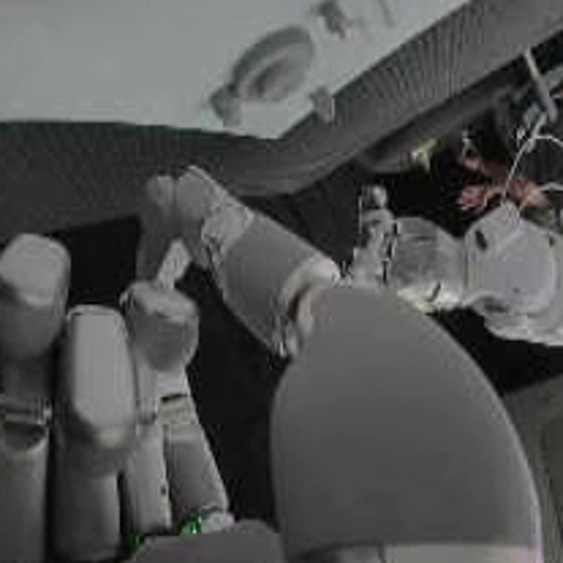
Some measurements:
In this image, which is closer: the spot at pixel (1,216) or the spot at pixel (499,93)? Answer: spot at pixel (1,216)
Tell me the distance between the camera and the spot at pixel (112,110). (in millimeters) Number only. Answer: 197
Estimate depth: the spot at pixel (354,99). (in millimeters) Number only. Answer: 437
For this image, determine the depth of the spot at pixel (390,53). (in millimeters) Number only. Answer: 346
From the camera, how far is the spot at pixel (365,17)? (in millimeters) Number only. Answer: 250
